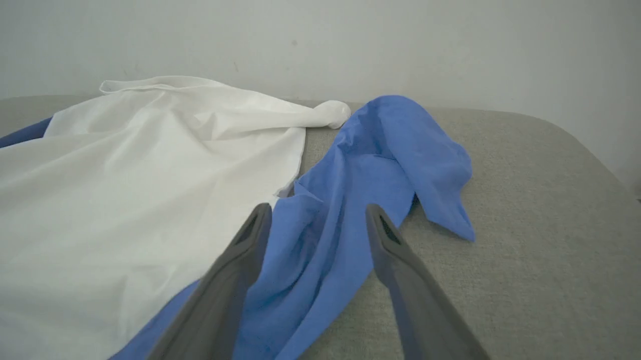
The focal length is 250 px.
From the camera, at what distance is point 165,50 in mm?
491

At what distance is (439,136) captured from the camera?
22.1cm

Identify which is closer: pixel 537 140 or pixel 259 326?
pixel 259 326

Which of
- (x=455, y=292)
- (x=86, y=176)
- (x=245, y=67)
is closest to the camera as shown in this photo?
(x=455, y=292)

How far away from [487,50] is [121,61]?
2.376ft

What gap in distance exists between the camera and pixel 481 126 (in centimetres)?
32.8

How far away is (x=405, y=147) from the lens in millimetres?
212

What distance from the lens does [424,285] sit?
0.226ft

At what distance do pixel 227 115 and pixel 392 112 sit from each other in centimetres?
20.5

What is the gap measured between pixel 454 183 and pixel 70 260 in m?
0.30

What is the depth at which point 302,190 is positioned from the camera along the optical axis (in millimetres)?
198

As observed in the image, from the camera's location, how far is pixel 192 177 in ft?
0.76

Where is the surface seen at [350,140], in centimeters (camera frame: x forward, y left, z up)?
(24.7, -3.2, 3.9)

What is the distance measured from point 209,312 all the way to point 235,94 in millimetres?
337

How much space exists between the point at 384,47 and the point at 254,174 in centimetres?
35.6

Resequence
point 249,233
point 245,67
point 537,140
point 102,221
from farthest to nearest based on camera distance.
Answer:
point 245,67
point 537,140
point 102,221
point 249,233

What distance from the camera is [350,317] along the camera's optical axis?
0.15 metres

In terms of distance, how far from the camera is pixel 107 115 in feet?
0.93

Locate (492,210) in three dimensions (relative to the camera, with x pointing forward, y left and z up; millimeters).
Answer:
(215, -152, -27)

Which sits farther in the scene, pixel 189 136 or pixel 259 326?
pixel 189 136

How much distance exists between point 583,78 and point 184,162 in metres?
0.67

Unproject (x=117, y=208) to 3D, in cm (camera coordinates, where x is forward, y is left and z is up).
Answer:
(20.7, 17.0, -2.4)

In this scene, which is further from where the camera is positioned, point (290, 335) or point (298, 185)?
point (298, 185)
